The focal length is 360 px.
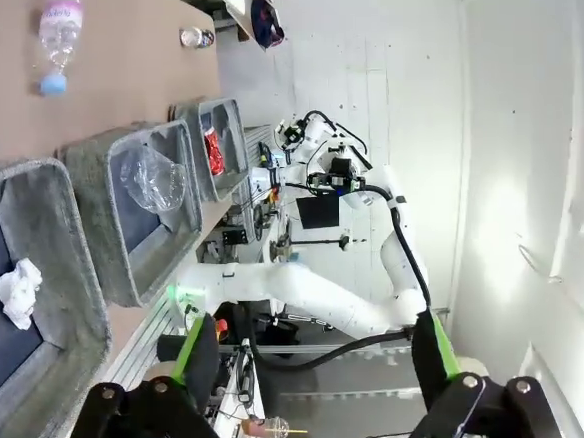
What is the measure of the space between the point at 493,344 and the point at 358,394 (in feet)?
4.494

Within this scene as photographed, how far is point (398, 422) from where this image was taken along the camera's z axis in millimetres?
2768

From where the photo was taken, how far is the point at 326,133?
2014mm

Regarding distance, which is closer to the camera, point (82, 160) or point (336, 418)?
point (82, 160)

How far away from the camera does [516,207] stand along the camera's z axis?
2.528 m

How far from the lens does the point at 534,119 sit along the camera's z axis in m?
2.143

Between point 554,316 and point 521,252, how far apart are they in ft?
2.074

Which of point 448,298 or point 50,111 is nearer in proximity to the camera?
point 50,111

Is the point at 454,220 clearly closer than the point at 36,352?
No

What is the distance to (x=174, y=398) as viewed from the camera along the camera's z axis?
0.306ft

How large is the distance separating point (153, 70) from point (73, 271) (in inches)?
18.08

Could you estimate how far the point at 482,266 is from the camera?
10.507 feet

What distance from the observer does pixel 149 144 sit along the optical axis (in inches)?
23.91

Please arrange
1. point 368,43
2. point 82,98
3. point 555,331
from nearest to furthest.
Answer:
point 82,98, point 555,331, point 368,43

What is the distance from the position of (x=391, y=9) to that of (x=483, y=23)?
965 mm

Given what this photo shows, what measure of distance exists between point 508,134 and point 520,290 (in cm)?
127.1

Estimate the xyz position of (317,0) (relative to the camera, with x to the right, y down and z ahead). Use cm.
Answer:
(25.7, -224.8, 326.3)

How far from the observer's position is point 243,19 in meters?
2.159

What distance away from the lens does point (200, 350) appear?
0.390ft

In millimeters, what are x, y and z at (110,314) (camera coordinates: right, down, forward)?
(-272, 141, 484)

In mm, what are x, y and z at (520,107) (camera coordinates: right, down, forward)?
(1765, -876, 2333)

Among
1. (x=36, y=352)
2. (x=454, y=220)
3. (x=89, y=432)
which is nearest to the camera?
(x=89, y=432)

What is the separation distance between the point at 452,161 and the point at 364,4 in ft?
6.224
